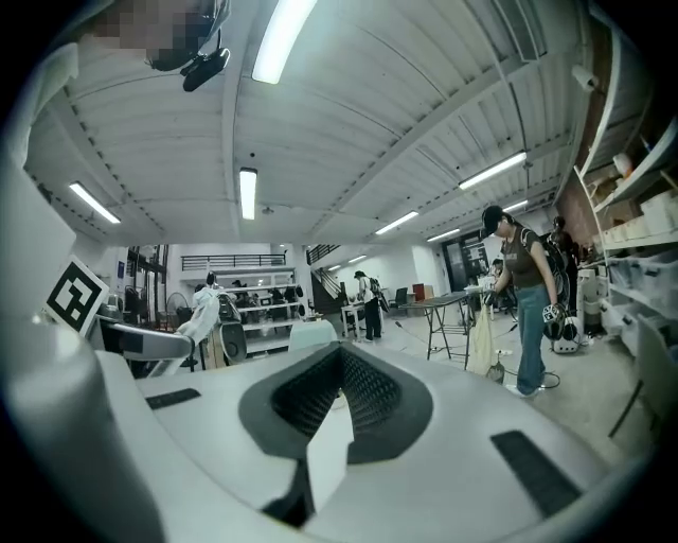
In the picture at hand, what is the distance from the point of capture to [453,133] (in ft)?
5.041

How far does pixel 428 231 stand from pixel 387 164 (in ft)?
12.424

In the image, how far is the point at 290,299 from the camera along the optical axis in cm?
362.8

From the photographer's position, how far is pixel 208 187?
1.949 meters

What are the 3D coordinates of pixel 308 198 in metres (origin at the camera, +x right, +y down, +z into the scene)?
(-0.655, -1.304, 2.929)

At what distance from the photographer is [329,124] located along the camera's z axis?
4.817 ft

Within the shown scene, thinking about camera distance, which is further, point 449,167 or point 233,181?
point 449,167

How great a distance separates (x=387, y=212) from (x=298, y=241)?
255.4 cm

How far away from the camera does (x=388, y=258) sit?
17.079 feet

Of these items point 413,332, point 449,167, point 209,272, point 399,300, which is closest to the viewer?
point 449,167

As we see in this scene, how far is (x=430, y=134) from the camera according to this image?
142.7 cm

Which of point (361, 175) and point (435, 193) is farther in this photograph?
point (435, 193)

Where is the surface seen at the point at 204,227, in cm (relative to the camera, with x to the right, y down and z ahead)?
(-333.3, -93.8, 312.0)

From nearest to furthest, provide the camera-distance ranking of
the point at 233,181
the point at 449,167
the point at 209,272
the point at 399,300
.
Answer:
the point at 233,181
the point at 449,167
the point at 209,272
the point at 399,300

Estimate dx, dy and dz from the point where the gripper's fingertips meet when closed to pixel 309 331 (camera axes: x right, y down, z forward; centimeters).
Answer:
(-49.3, 94.3, 221.0)

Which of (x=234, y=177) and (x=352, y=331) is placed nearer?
(x=234, y=177)

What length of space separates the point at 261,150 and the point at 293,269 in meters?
2.828

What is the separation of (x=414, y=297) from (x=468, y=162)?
13.383ft

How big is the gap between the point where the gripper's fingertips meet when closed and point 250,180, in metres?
2.173

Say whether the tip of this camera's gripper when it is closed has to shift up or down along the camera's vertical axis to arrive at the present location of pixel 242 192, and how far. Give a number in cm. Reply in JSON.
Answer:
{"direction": "up", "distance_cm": 102.8}

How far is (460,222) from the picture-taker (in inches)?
171.75

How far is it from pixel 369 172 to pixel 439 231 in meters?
3.744

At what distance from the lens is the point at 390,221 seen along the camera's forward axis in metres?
4.450

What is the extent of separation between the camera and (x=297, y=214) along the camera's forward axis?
3.454 metres

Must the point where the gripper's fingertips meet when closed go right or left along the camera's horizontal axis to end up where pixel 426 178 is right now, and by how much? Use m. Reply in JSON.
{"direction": "right", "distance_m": 1.588}

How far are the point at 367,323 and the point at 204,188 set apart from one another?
13.399 feet

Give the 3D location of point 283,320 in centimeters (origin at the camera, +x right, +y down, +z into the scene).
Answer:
(-137.0, 126.3, 346.9)
